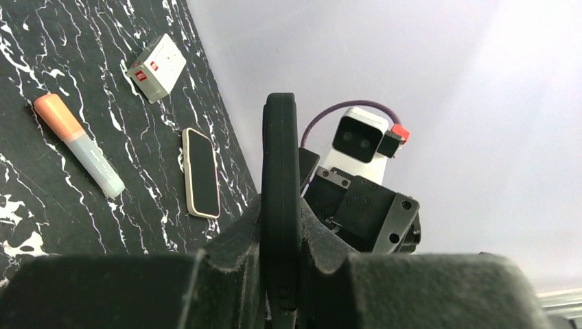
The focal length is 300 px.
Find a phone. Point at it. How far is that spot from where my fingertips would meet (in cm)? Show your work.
Where the fingertips would meet: at (280, 202), depth ~ 14.9 cm
Phone: at (202, 193), depth ~ 48.2 cm
Ahead = object depth - fingertip depth = 48.2 - 14.9 = 33.3 cm
Right of the fingertips ~ -13.2 cm
Down from the fingertips ~ 2.5 cm
Total distance = sqrt(ahead**2 + right**2 + down**2) = sqrt(33.3**2 + (-13.2)**2 + 2.5**2) = 35.9 cm
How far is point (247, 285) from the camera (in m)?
0.063
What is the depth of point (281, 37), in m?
0.675
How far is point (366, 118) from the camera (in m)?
0.269
